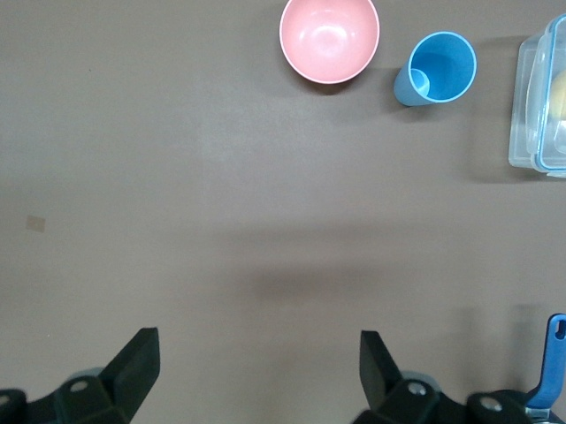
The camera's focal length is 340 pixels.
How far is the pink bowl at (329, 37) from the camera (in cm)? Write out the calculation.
Actual size ≈ 13.4 cm
Edges: (280, 41), (378, 41)
Size in pixels = 378 − 280 = 98 px
Distance = focal length × actual size ÷ size in pixels = 340 × 13.4 ÷ 98 = 46.5 cm
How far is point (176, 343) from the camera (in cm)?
57.7
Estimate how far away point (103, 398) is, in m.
0.103
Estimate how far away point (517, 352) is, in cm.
57.2
